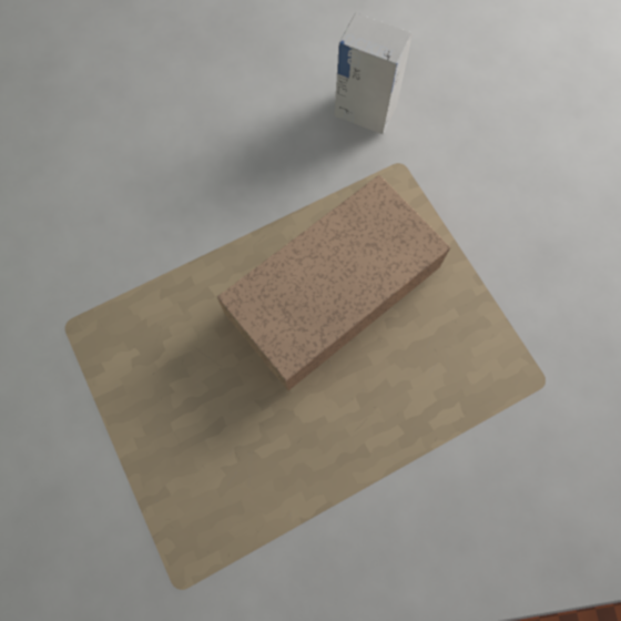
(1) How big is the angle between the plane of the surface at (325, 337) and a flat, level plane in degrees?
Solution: 1 degree
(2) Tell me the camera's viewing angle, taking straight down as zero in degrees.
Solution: 18 degrees
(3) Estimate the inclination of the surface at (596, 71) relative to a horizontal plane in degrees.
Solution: 0 degrees
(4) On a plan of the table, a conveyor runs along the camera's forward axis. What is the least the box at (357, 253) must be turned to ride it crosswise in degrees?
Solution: 40 degrees
